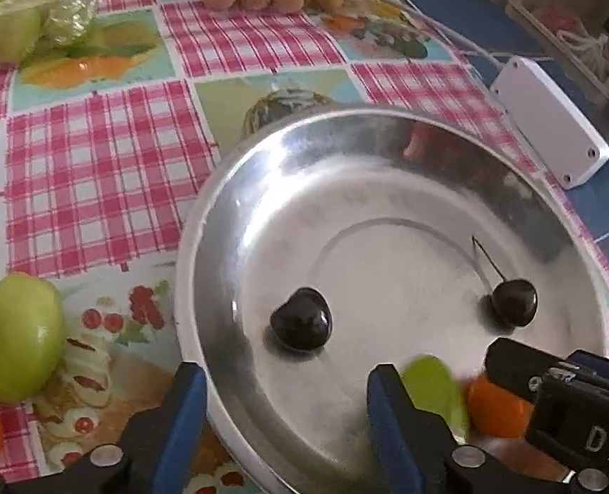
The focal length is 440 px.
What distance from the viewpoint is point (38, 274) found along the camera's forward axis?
182 mm

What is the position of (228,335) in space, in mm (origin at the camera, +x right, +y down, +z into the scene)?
(-32, 38, 180)

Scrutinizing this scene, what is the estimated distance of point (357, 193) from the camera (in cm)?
24.8

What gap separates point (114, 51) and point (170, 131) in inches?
3.86

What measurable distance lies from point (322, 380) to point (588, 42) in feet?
1.965

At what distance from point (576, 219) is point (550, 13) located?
0.414 metres

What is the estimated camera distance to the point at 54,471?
0.463ft

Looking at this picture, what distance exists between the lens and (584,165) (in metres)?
0.288

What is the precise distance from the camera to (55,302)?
0.507ft

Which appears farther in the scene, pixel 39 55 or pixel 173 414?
pixel 39 55

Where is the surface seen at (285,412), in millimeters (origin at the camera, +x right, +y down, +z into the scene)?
(-8, 71, 177)

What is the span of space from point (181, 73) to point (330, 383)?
21.8 cm

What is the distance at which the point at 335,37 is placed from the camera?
1.077 feet

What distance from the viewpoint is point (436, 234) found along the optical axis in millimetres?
249

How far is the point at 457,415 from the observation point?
0.173 m

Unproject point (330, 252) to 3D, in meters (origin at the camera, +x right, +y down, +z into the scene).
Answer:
(0.013, 0.003, 0.226)

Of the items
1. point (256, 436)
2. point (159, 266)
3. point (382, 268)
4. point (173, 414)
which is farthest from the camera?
point (382, 268)

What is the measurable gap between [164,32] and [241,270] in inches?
8.69

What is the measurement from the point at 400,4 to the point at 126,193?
13.16 inches

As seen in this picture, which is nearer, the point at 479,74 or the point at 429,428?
the point at 429,428

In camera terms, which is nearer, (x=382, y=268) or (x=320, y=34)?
(x=382, y=268)

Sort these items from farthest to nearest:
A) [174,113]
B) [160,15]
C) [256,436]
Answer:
[160,15]
[174,113]
[256,436]

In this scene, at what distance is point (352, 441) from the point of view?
0.177 m
